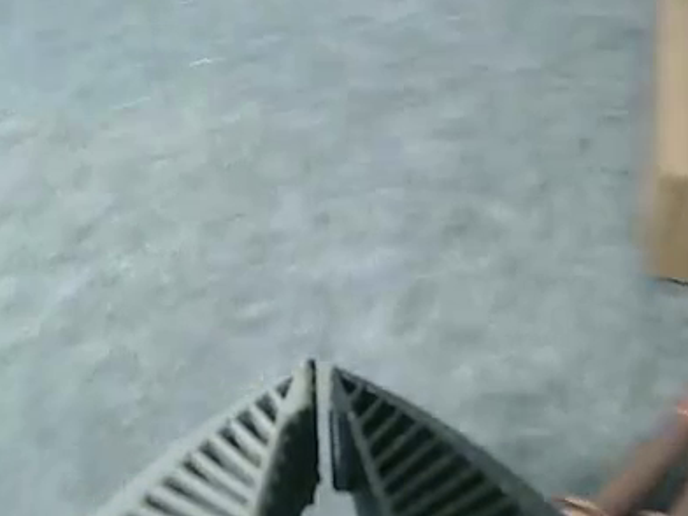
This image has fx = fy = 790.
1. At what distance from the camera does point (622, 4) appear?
12 in
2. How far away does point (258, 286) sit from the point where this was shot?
10 in
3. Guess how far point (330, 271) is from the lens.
10 in
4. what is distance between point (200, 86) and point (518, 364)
7 in
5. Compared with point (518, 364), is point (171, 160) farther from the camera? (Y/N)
Y
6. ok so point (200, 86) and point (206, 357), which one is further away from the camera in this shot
point (200, 86)
